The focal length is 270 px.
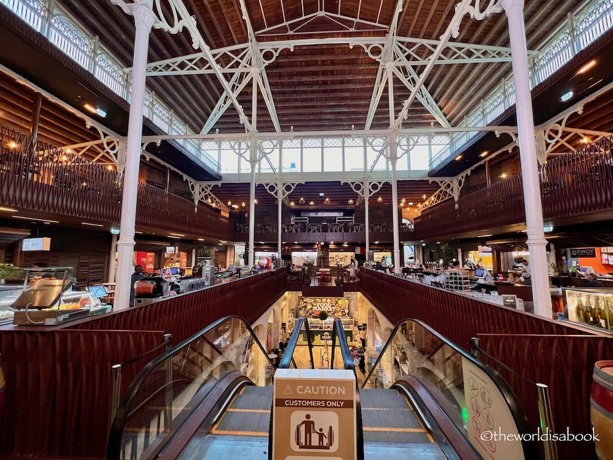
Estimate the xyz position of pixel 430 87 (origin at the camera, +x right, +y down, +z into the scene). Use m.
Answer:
(5.78, -6.61, 12.49)

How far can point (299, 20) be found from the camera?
10489 millimetres

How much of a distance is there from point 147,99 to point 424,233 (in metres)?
15.7

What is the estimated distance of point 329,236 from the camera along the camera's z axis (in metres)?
20.0

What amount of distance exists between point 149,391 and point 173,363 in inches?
12.8

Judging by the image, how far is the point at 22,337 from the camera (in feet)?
8.97

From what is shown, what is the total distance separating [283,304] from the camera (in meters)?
17.0

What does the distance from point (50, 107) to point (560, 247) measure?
18.5 meters

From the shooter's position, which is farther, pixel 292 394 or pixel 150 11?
pixel 150 11

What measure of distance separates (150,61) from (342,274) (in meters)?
13.3

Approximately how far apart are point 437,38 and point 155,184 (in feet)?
44.3

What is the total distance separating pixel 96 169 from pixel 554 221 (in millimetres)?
13022

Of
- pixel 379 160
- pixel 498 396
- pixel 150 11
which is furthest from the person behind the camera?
pixel 379 160

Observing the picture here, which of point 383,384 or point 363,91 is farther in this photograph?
point 363,91

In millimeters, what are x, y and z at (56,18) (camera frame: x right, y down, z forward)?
(-6118, -5179, 6756)

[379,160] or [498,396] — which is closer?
[498,396]

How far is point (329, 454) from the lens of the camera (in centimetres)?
121

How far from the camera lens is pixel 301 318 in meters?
3.47

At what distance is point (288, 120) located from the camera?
15896mm

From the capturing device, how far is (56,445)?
267cm

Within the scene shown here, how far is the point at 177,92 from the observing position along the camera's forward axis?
1211cm

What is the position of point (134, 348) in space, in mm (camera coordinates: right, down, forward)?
(-1735, 1202, 2781)

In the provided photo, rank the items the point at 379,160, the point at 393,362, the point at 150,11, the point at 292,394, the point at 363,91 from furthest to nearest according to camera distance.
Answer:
1. the point at 379,160
2. the point at 363,91
3. the point at 393,362
4. the point at 150,11
5. the point at 292,394
